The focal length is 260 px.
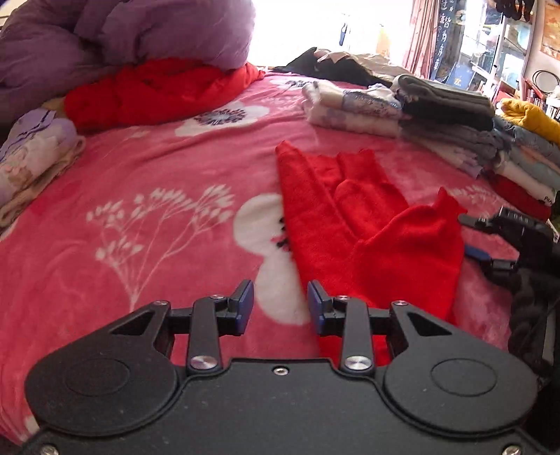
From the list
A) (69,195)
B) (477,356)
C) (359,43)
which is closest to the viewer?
(477,356)

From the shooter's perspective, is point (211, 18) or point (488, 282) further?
point (211, 18)

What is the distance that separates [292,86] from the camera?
77.5cm

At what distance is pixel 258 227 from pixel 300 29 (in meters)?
3.314

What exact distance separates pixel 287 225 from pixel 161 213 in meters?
0.161

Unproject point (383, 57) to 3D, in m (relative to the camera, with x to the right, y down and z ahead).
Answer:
(0.491, -0.806, 0.994)

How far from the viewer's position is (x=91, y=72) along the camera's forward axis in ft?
1.444

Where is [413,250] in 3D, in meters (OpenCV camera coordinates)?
(0.152, 0.028, 0.274)

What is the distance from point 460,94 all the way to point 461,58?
1796 mm

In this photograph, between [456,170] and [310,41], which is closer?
[456,170]

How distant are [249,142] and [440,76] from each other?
6.963ft

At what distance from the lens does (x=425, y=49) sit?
158.2 centimetres

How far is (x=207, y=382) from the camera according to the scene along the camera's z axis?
0.173ft

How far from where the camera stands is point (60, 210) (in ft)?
0.927

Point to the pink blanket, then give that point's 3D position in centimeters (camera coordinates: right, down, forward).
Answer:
[157, 182], at (-18.0, -6.3, 34.7)

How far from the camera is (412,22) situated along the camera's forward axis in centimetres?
148.3

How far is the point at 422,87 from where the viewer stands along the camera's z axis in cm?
43.0

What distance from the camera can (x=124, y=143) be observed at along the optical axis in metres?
0.427
